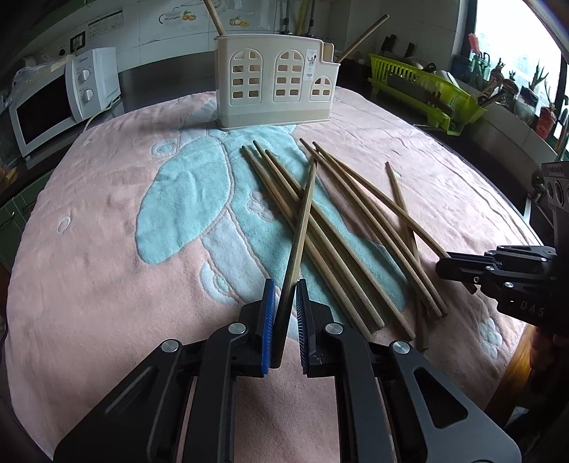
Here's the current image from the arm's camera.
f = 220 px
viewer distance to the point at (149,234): 16 centimetres.
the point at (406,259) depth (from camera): 15 centimetres.
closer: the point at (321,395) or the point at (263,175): The point at (321,395).
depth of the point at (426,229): 19 centimetres.
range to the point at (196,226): 17 centimetres.
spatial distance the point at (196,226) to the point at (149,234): 4 centimetres.
